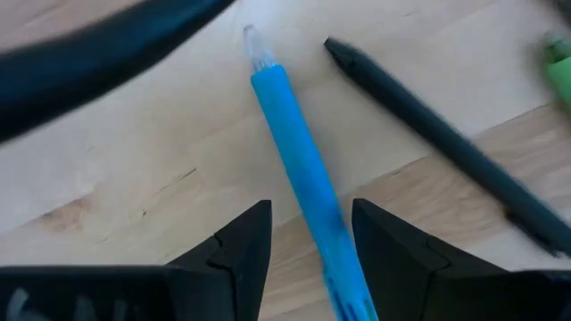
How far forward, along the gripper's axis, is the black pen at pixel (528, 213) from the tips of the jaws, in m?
0.009 metres

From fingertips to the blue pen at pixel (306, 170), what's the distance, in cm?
1.7 centimetres

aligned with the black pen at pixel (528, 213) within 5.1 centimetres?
no

